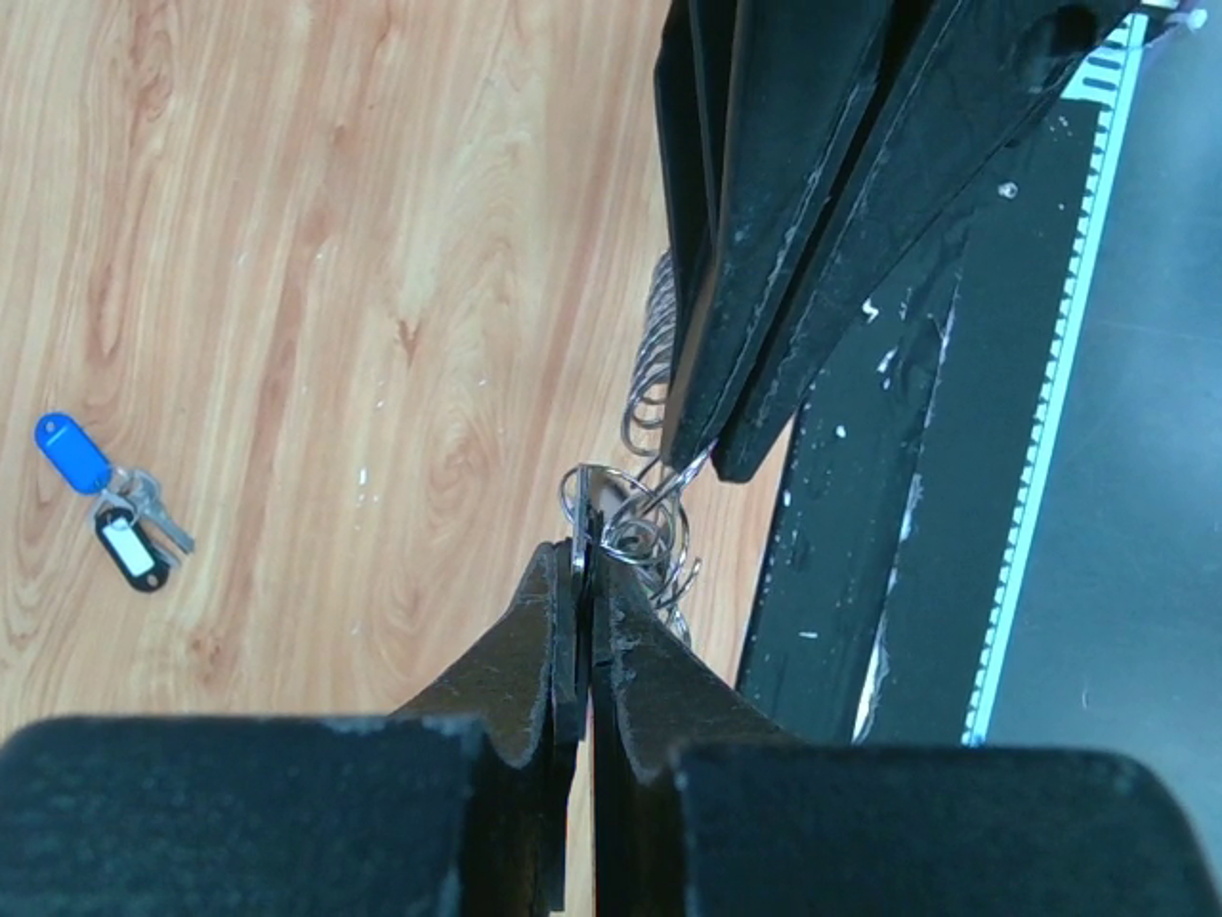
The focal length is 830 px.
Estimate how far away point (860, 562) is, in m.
0.425
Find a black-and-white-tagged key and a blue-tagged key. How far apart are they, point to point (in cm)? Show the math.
Black-and-white-tagged key: pixel (134, 553), depth ≈ 42.4 cm
Blue-tagged key: pixel (79, 459), depth ≈ 42.3 cm
Difference in the image plane ≈ 5.6 cm
Depth difference = 42.4 − 42.3 = 0.1 cm
Distance = √(difference in the image plane² + depth difference²) = √(5.6² + 0.1²) = 5.6 cm
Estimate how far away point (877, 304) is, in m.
0.424
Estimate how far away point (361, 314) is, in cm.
42.7
